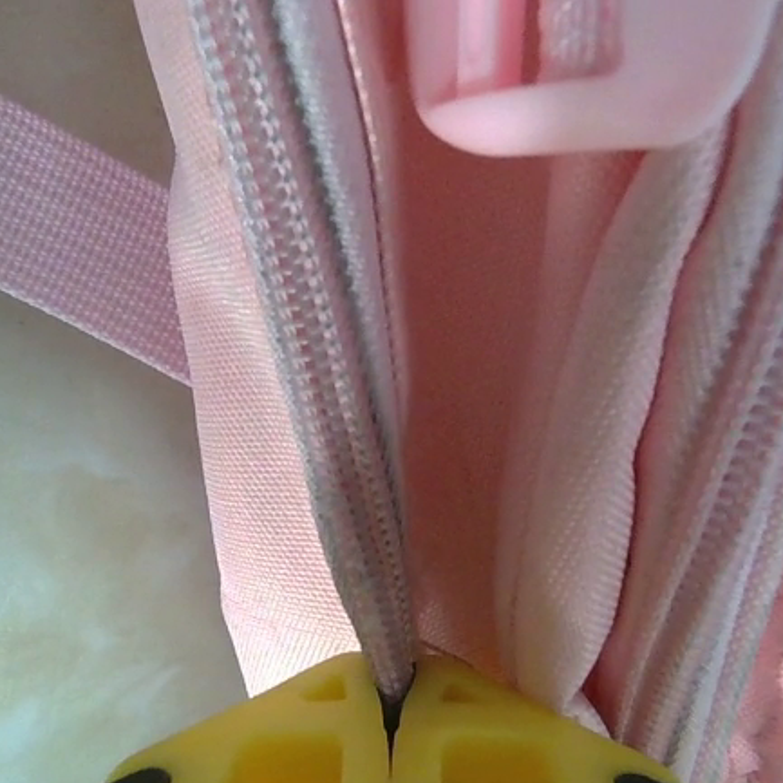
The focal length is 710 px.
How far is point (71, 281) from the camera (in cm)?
11.9
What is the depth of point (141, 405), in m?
0.140
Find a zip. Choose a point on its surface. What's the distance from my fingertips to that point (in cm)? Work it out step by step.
Where the fingertips would meet: at (391, 696), depth: about 9.4 cm
Zip: at (279, 85), depth: about 6.0 cm
Ahead = object depth - fingertip depth = 6.0 - 9.4 = -3.4 cm
Right of the fingertips: about -1.0 cm
Down from the fingertips: about -6.4 cm
Straight-line distance = sqrt(ahead^2 + right^2 + down^2) = sqrt((-3.4)^2 + (-1.0)^2 + (-6.4)^2) = 7.3 cm
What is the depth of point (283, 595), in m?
0.110
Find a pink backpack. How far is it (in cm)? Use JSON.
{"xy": [592, 422], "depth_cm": 7.1}
